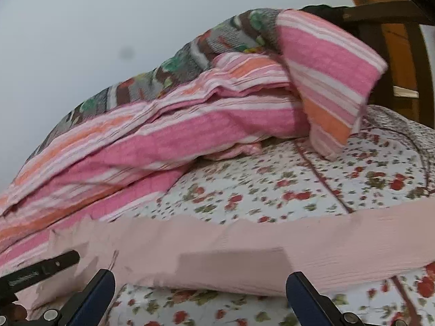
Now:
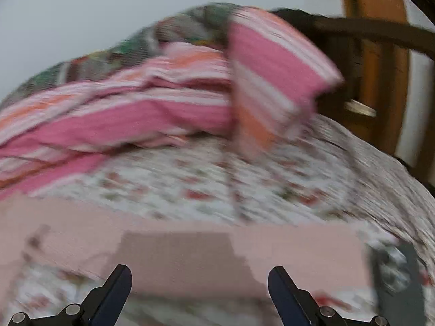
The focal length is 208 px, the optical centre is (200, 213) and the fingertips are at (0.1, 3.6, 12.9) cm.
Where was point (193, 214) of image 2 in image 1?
[299, 212]
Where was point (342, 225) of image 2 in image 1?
[428, 201]
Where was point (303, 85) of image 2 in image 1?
[365, 77]
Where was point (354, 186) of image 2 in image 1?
[425, 166]
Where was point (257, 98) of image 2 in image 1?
[327, 96]
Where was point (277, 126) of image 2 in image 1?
[352, 121]
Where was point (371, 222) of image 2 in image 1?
out of view
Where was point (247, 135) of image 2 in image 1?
[323, 133]
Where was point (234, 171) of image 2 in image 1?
[318, 169]
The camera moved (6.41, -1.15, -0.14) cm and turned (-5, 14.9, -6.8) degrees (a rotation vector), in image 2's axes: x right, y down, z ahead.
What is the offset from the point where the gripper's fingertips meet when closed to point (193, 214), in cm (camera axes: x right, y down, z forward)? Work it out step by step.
Match in image 1: (299, 212)
Lens distortion: too large to triangulate
Estimated depth ≈ 24.4 cm
Right of the camera = (x - centre x) * depth / focal length = (193 - 200) * 24.4 / 208 = -0.8 cm
Down from the camera = (y - centre y) * depth / focal length = (214 - 213) * 24.4 / 208 = 0.1 cm
Offset = (right, down, depth) - fingertips = (-0.8, 0.1, 24.4) - (0.1, 3.6, 12.9) = (-0.9, -3.5, 11.5) cm
Is that point where the fingertips would close? no
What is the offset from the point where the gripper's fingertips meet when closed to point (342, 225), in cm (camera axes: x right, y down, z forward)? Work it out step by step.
Match in image 1: (428, 201)
Lens distortion: too large to triangulate
Estimated depth ≈ 18.7 cm
Right of the camera ≈ 15.4 cm
Down from the camera ≈ 1.2 cm
Offset = (right, down, depth) - fingertips = (15.4, 1.2, 18.7) - (0.1, 3.6, 12.9) = (15.3, -2.4, 5.8) cm
Is that point where the fingertips would close? no
